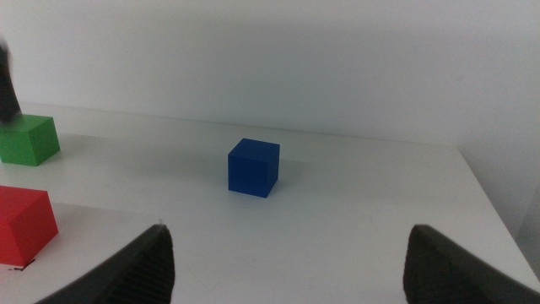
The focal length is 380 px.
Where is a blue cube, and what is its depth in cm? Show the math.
Location: (252, 167)
Opposite edges: (248, 194), (257, 140)
Span in pixels = sqrt((257 - 248)^2 + (194 - 140)^2) = 55 px
Physical span ≈ 6.9 cm
Depth = focal length * physical span / span in pixels = 380 * 6.9 / 55 = 47.7 cm
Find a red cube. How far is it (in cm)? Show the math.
Location: (24, 224)
Opposite edges: (29, 189), (29, 263)
Span in pixels = 263 - 189 = 74 px
Physical span ≈ 6.7 cm
Depth = focal length * physical span / span in pixels = 380 * 6.7 / 74 = 34.4 cm
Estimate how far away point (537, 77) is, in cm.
54.6
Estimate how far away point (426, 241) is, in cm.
10.3
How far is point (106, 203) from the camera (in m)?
0.442
